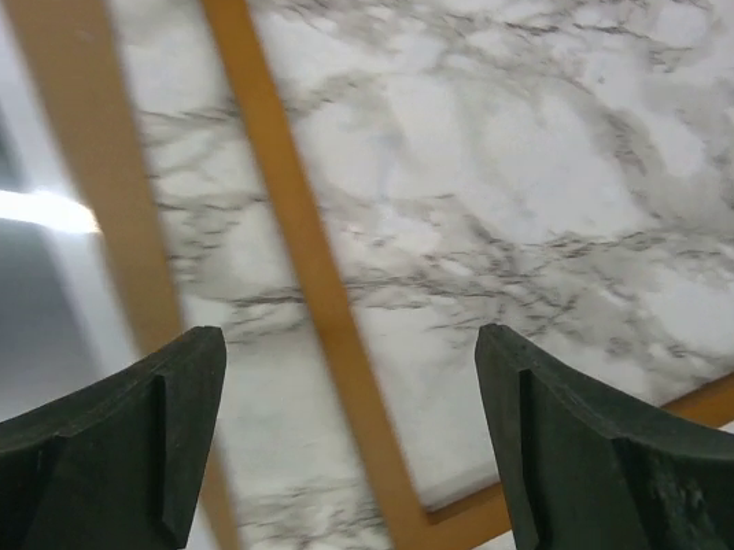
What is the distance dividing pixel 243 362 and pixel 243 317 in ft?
0.07

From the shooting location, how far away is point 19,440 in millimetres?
72

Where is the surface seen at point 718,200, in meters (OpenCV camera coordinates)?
(0.209, -0.044, 0.314)

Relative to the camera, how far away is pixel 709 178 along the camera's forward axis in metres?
0.31

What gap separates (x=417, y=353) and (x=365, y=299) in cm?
3.9

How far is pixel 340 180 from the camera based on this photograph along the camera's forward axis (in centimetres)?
27.1

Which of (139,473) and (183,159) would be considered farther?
(183,159)

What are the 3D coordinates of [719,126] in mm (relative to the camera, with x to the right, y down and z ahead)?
(210, -88, 314)

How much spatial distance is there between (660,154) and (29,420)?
32.8cm

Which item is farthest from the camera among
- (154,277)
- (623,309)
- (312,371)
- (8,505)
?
(623,309)

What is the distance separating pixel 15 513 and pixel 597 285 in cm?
29.2

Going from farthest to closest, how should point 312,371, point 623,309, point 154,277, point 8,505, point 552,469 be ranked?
point 623,309 > point 312,371 > point 154,277 > point 552,469 > point 8,505

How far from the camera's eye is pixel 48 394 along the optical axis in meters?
0.24

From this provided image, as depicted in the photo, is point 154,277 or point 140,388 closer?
point 140,388

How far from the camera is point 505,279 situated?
11.35 inches

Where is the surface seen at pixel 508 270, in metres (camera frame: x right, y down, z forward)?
(0.076, -0.002, 0.289)

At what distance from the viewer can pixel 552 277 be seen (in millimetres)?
294

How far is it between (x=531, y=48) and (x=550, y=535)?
0.27m

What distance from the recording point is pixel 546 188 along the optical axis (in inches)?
11.52

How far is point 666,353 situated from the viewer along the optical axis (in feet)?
1.01

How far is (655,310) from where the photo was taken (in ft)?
1.00

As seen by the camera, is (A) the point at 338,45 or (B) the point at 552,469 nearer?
(B) the point at 552,469

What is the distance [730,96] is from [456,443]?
0.26 m
